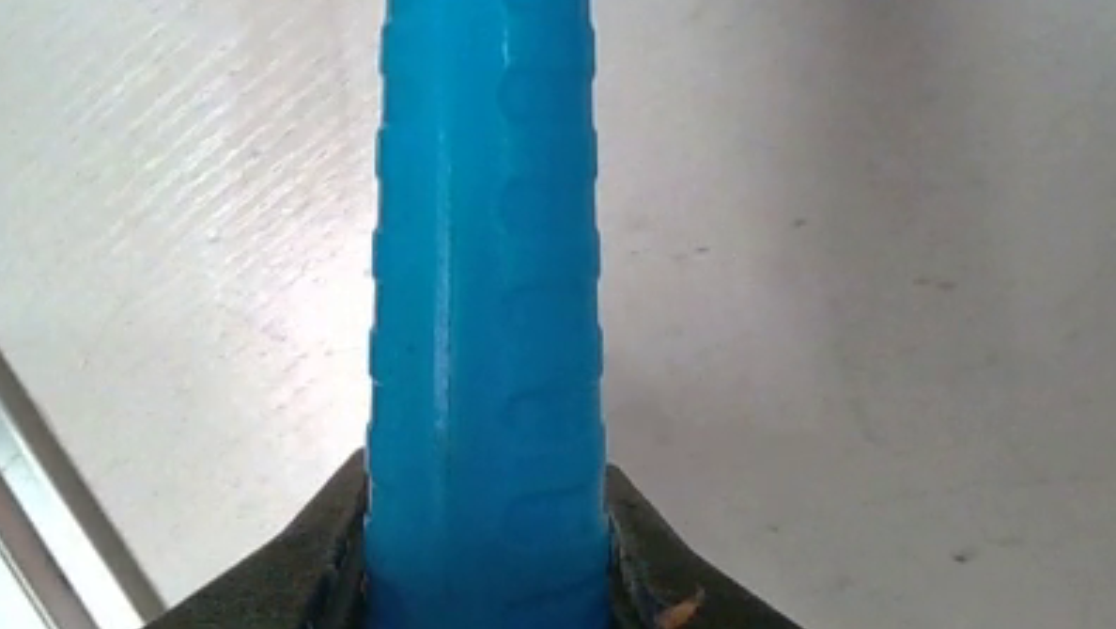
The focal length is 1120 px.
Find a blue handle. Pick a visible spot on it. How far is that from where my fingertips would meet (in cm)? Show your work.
Where the fingertips would meet: at (492, 483), depth ≈ 14.9 cm
Blue handle: at (486, 540), depth ≈ 10.1 cm
Ahead = object depth − fingertip depth = 10.1 − 14.9 = -4.8 cm
Right of the fingertips ≈ 0.0 cm
Down from the fingertips ≈ 0.0 cm
Total distance = √(ahead² + right² + down²) = √((-4.8)² + 0.0² + 0.0²) = 4.8 cm
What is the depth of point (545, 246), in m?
0.103
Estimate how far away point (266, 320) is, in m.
0.197
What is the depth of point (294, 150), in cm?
19.3
